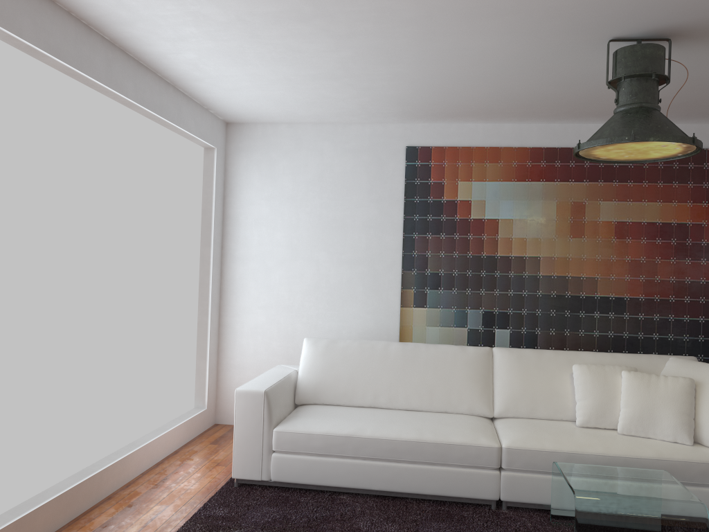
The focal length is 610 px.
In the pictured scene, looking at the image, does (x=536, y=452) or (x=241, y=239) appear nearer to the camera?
(x=536, y=452)

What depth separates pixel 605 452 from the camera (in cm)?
332

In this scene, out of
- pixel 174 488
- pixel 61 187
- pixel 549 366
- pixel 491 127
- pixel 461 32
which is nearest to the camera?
pixel 461 32

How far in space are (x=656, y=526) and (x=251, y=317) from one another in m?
3.32

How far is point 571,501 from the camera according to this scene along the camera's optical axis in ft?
10.6

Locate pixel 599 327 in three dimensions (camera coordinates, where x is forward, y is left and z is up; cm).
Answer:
(468, -187, -47)

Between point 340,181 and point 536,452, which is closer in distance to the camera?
point 536,452

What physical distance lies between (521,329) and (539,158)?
4.38 feet

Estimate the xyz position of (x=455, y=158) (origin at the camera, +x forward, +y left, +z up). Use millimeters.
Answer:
(4850, -796, 850)

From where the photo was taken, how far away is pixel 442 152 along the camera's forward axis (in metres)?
4.87

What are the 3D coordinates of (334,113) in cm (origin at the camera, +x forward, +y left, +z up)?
(470, 16, 116)

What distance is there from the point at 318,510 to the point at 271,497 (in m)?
0.32

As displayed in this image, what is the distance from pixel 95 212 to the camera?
631cm

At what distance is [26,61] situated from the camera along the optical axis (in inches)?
232

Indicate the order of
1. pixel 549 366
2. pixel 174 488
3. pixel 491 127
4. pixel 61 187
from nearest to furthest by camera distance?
pixel 174 488 → pixel 549 366 → pixel 491 127 → pixel 61 187

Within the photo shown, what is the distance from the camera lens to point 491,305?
4.80 metres

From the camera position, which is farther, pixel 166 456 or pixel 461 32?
pixel 166 456

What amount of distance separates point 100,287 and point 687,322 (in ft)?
17.6

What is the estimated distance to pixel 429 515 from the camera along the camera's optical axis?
10.8 feet

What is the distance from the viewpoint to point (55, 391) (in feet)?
19.4

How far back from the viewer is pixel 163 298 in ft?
21.1

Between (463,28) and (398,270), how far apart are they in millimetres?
2278

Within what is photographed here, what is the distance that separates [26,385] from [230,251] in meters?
2.53
